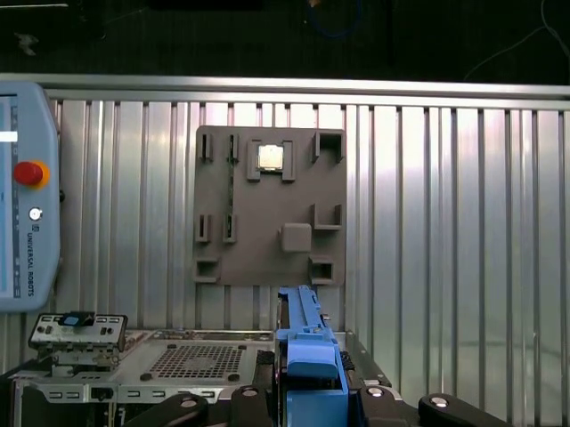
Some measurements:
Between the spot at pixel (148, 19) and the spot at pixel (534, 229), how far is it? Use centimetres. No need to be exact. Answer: 144 centimetres
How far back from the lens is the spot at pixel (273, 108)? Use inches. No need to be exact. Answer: 20 inches
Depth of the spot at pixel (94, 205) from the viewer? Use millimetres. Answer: 485 millimetres
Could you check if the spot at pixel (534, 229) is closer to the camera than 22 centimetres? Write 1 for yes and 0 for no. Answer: 0
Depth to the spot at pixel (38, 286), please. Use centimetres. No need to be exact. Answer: 44 centimetres
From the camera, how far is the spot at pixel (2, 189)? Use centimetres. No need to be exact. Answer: 44 centimetres
